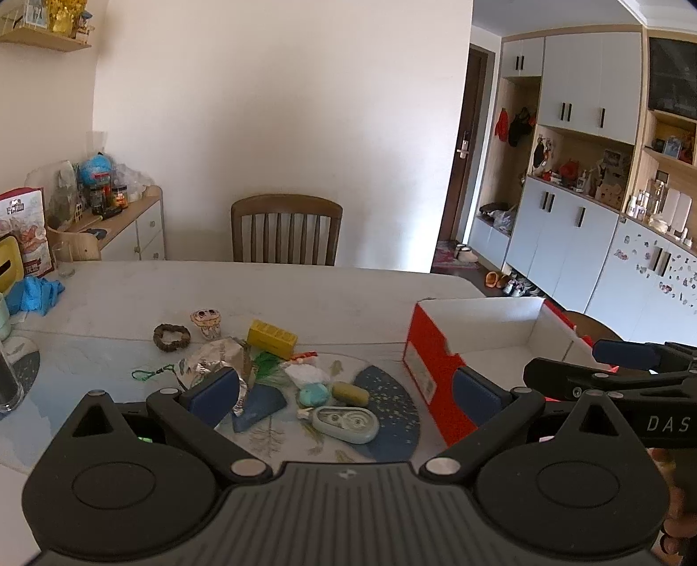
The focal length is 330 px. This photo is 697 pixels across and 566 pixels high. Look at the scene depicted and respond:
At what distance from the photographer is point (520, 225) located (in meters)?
2.503

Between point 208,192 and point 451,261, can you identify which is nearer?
point 208,192

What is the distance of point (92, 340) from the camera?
0.439 metres

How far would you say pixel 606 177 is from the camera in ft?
5.956

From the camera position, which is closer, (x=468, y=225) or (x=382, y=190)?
(x=382, y=190)

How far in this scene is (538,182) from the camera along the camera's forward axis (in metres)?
2.246

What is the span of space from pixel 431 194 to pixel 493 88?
2066 mm

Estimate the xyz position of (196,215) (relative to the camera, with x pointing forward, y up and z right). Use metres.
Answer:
(1.300, 0.292, -0.650)

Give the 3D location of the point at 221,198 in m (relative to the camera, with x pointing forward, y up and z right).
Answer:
(1.296, 0.357, -0.531)

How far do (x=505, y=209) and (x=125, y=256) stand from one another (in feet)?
10.164

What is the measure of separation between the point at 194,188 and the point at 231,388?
1346mm

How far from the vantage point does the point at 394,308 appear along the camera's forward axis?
66.9 centimetres

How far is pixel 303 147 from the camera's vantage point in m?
1.274

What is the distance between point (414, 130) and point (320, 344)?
3.758 ft

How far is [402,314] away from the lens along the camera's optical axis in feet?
2.128

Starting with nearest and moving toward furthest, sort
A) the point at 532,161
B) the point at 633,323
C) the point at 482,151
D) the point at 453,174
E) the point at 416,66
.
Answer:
the point at 416,66 < the point at 633,323 < the point at 532,161 < the point at 482,151 < the point at 453,174

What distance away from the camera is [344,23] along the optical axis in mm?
1048

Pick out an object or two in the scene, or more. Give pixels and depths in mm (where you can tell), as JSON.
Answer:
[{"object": "yellow block", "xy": [271, 337], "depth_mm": 476}, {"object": "glass", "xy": [5, 376]}, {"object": "open red shoebox", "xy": [432, 372], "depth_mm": 424}, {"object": "brown ring", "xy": [172, 336]}, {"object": "wooden chair", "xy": [286, 229], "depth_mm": 1365}, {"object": "pale green correction-tape dispenser", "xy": [346, 424], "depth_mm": 375}]
